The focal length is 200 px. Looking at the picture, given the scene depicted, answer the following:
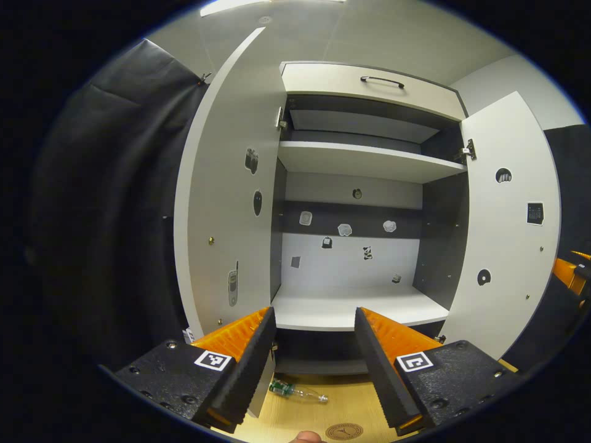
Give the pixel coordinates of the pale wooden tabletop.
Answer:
(349, 400)

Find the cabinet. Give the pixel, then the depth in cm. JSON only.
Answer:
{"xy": [349, 307], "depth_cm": 46.1}

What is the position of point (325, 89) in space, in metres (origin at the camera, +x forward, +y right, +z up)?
(0.348, 0.057, 0.340)

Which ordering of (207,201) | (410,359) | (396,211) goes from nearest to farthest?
(410,359) → (207,201) → (396,211)

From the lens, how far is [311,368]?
37.9 centimetres

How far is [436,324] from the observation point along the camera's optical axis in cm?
35.2

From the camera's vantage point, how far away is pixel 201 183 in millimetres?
140

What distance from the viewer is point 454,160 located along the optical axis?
0.380 metres

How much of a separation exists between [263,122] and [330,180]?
399 mm

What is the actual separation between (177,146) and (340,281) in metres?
0.803

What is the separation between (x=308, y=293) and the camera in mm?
567

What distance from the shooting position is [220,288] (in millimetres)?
176

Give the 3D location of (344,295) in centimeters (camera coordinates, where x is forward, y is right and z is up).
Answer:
(54.8, 14.5, -25.5)

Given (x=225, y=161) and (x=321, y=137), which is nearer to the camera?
(x=225, y=161)

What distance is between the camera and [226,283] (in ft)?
0.621

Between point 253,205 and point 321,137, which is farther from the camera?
point 321,137

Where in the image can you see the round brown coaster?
(344, 431)

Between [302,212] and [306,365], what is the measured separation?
0.528 metres

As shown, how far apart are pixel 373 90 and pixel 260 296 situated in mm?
544

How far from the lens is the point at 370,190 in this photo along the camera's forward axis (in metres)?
0.612
